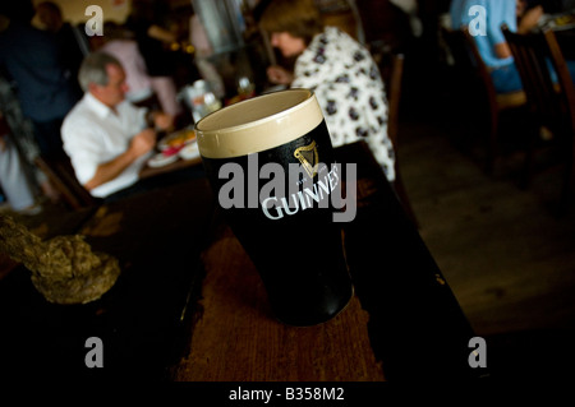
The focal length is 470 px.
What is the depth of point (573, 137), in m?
2.184
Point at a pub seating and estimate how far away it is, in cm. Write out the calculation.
Position in the image: (483, 88)
Edge pixels: (459, 29), (493, 170)
Size in pixels = sqrt((493 - 459)**2 + (170 - 29)**2) = 145 px
True size ~ 86.7 cm
Distance = focal length * true size / size in pixels = 470 * 86.7 / 145 = 281.0 cm
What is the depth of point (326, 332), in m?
0.740
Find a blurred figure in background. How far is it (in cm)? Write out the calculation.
Position in the image: (109, 129)
Edge pixels: (104, 52), (113, 194)
Size in pixels = sqrt((113 - 104)**2 + (194 - 52)**2) = 142 px
True size ~ 82.5 cm
Distance = focal length * true size / size in pixels = 470 * 82.5 / 142 = 273.1 cm
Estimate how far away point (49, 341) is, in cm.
88.0
